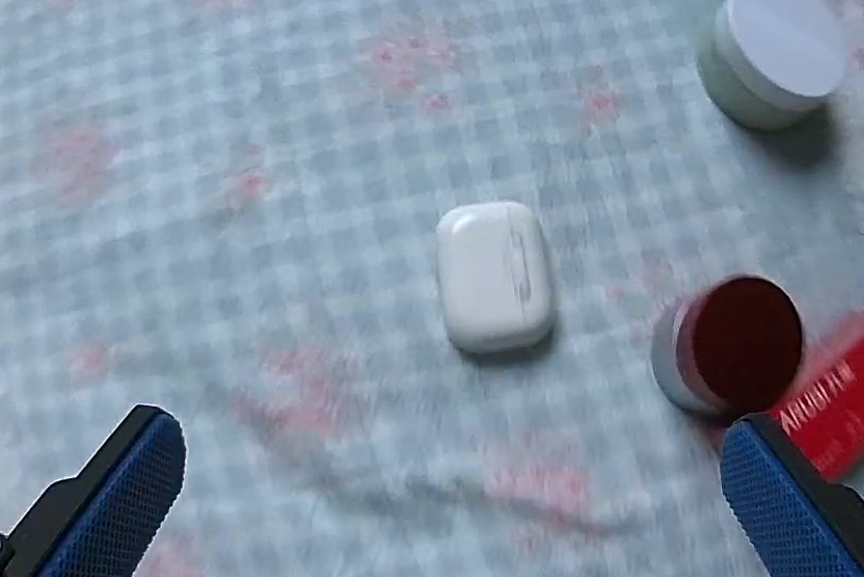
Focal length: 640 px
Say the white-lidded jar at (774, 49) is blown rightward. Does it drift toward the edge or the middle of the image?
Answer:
the edge
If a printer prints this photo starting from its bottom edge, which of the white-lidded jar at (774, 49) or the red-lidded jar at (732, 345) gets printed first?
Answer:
the red-lidded jar
